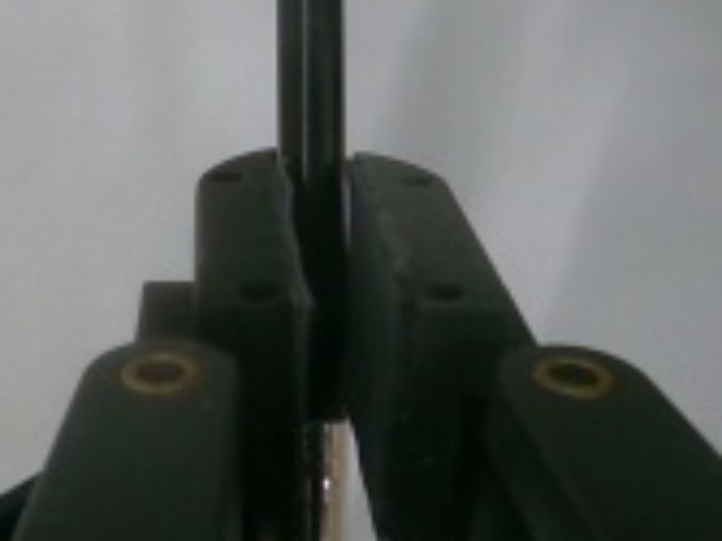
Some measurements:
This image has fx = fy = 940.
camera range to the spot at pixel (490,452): 8.0 centimetres
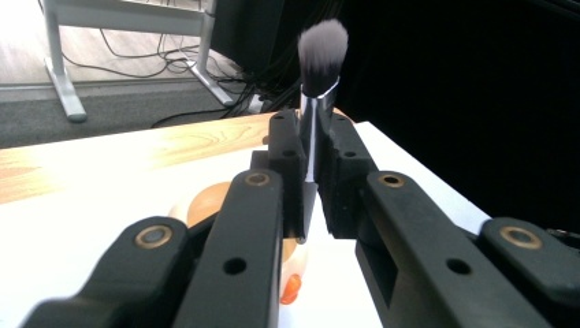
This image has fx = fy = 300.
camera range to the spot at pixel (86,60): 161.9 centimetres
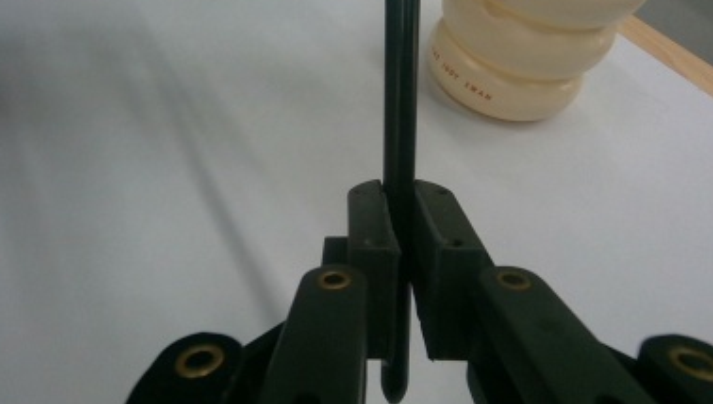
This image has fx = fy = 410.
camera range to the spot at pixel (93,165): 19.9 centimetres
